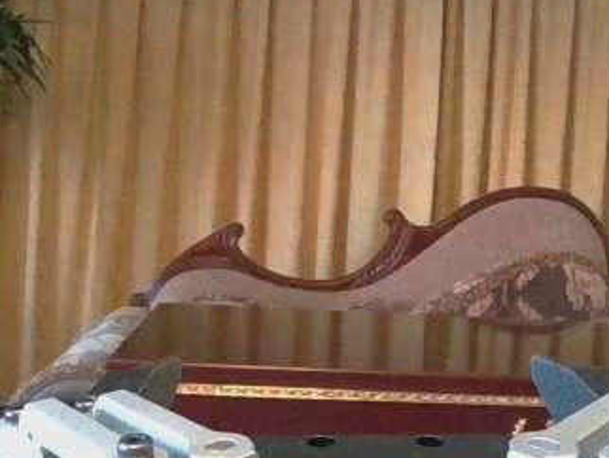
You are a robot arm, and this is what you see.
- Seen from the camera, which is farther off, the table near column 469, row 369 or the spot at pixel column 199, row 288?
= spot at pixel column 199, row 288
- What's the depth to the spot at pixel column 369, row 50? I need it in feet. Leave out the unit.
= 10.3
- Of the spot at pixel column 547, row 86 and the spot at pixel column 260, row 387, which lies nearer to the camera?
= spot at pixel column 260, row 387
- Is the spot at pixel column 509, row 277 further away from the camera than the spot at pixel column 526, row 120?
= no
